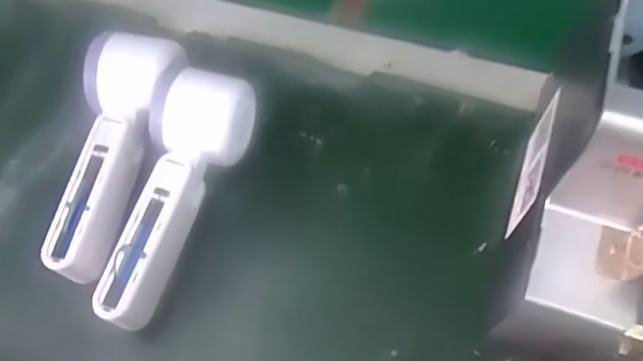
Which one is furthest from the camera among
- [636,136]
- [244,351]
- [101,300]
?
[244,351]

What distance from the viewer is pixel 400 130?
39.5 cm

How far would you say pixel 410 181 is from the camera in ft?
1.26

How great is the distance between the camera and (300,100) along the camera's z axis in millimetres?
400

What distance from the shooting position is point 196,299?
342 mm

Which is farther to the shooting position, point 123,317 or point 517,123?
point 517,123

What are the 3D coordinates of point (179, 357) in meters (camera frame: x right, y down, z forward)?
(-0.084, 0.105, 0.336)

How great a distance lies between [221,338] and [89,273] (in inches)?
3.42

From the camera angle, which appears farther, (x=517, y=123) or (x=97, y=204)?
(x=517, y=123)

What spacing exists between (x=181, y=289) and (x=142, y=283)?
34 millimetres

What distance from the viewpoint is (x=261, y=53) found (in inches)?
16.62

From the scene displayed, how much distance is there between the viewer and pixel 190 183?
1.128ft

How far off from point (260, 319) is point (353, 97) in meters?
0.17

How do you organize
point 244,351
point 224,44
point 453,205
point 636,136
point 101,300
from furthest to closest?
point 224,44
point 453,205
point 244,351
point 101,300
point 636,136

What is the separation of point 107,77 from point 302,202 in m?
0.15

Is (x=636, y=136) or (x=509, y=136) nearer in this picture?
(x=636, y=136)

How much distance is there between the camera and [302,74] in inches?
16.10

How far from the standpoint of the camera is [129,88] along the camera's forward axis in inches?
14.09

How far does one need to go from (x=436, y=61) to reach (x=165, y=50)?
0.655 feet

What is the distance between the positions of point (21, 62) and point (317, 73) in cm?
22.6

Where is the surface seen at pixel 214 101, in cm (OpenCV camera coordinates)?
(-6.8, -5.0, 35.6)

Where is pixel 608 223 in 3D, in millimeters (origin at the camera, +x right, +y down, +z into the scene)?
(139, 21, 273)

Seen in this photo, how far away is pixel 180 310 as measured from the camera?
343 mm
